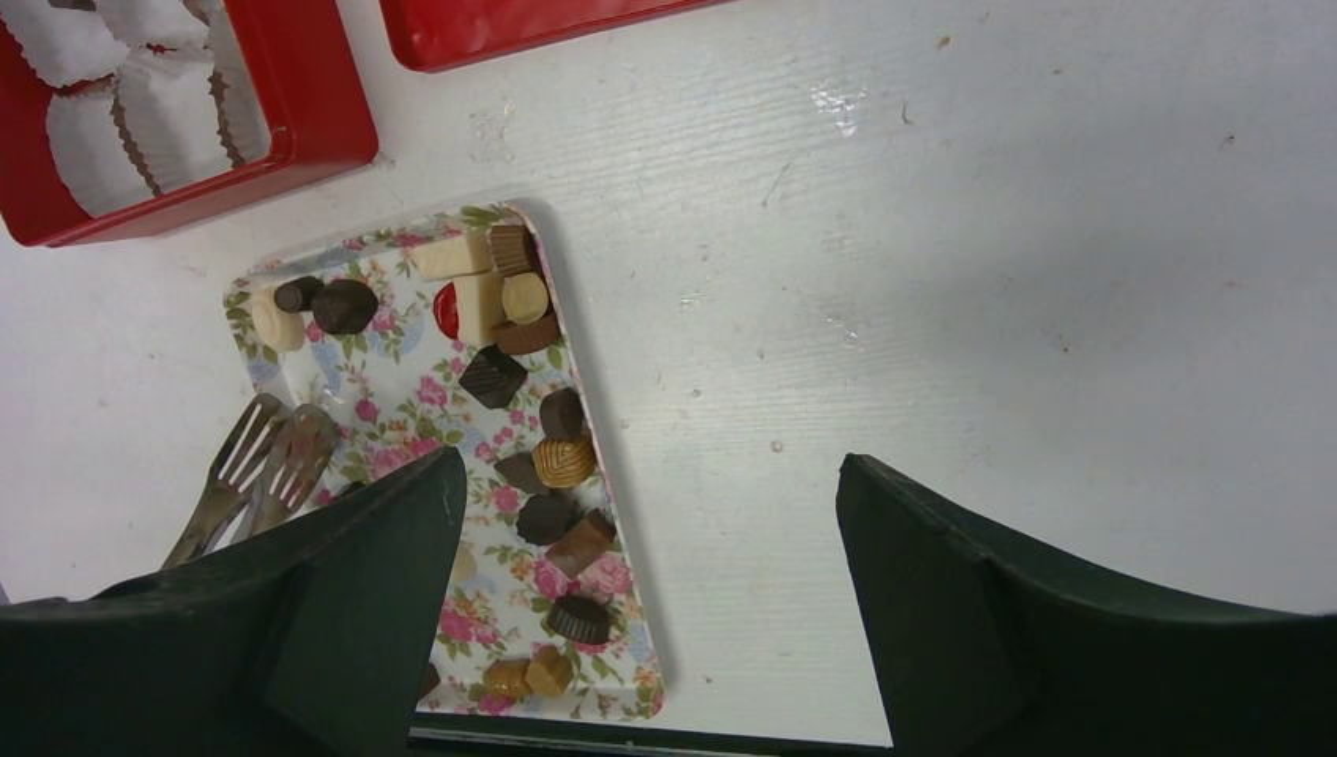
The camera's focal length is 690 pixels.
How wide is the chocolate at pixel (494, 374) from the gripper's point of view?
Looks like 2.7 centimeters.
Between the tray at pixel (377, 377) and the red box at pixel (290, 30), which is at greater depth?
The more distant is the tray.
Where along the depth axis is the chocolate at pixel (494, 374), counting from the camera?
I'd estimate 34.8 centimeters.
